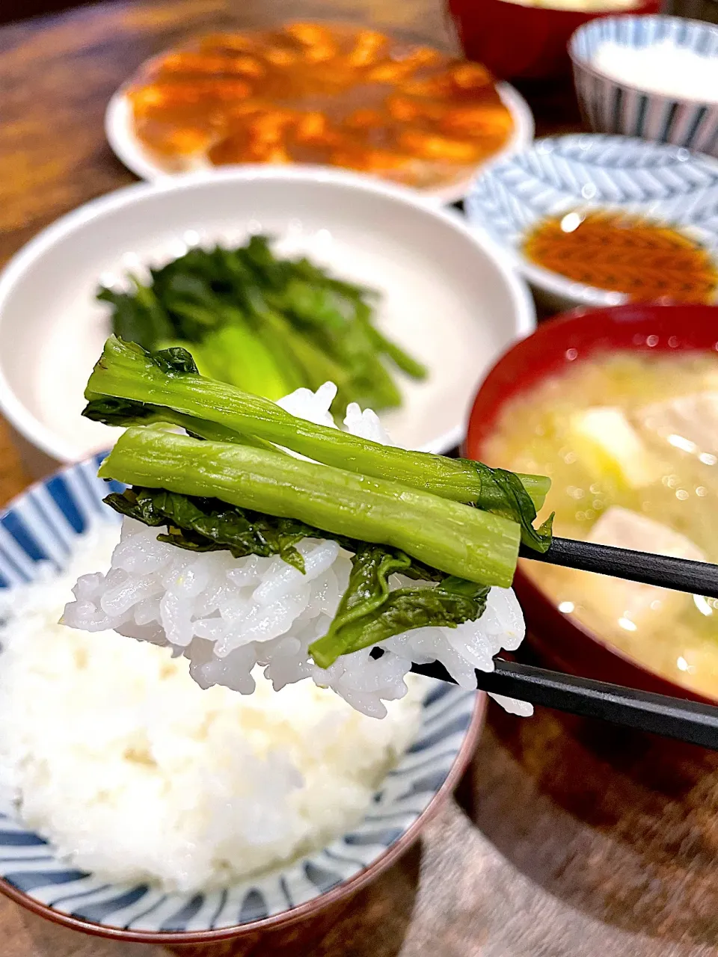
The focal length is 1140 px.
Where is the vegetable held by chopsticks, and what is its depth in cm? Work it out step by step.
Location: (311, 494)
Edges: (89, 406), (510, 578)
Size in pixels = sqrt((510 - 89)**2 + (578 - 406)**2) = 455 px
Real size ~ 5.5 cm
Depth = focal length * real size / size in pixels = 1140 * 5.5 / 455 = 13.8 cm
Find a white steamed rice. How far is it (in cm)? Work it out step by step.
Location: (277, 608)
Edges: (78, 582), (519, 643)
Size in pixels = sqrt((519 - 78)**2 + (643 - 582)**2) = 445 px
Real size ~ 5.7 cm
Depth = focal length * real size / size in pixels = 1140 * 5.7 / 445 = 14.6 cm
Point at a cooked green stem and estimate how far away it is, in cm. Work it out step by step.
Location: (288, 428)
Edges: (96, 366), (541, 505)
Size in pixels = sqrt((541 - 96)**2 + (505 - 366)**2) = 466 px
Real size ~ 5.7 cm
Depth = focal length * real size / size in pixels = 1140 * 5.7 / 466 = 13.9 cm
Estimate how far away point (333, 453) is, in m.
0.138
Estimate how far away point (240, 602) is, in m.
0.143
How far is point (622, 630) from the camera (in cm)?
18.7
